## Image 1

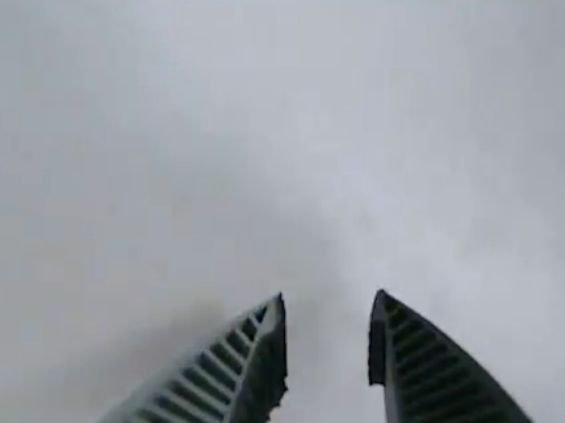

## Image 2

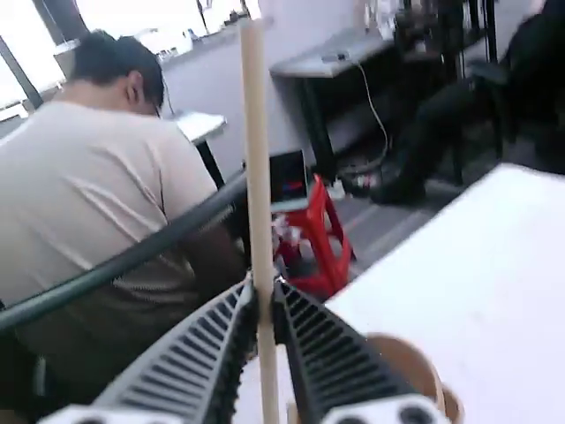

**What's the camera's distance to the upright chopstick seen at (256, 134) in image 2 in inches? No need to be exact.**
Around 4 inches.

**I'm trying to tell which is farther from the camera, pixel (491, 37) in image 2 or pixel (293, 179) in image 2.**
Pixel (491, 37) in image 2 sits farther back.

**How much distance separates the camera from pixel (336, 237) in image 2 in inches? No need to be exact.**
I'd say 69 inches.

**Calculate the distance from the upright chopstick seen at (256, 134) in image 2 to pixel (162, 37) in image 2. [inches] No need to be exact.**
Approximately 83 inches.

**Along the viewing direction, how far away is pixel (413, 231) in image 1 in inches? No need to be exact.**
Its depth is about 6 inches.

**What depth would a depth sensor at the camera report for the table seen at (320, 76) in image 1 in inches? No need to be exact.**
The camera is 6 inches from the table seen at (320, 76) in image 1.

